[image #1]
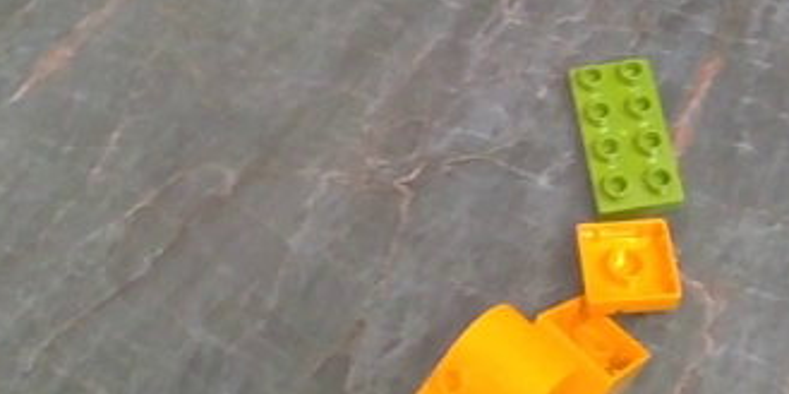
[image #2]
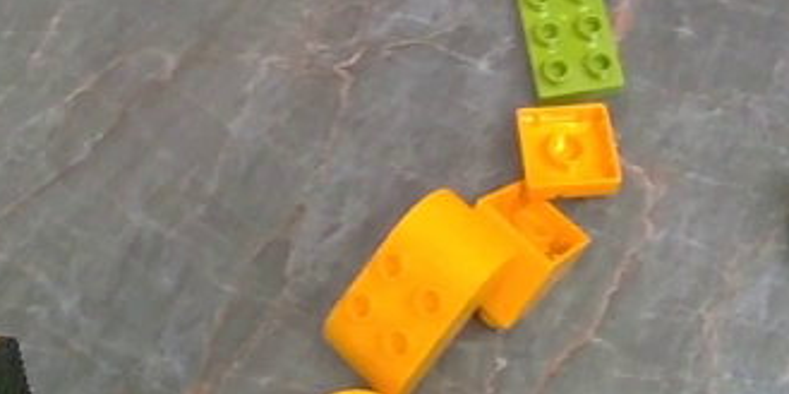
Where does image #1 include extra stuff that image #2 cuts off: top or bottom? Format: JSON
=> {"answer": "top"}
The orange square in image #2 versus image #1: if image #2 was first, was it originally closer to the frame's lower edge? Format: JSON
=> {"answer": "no"}
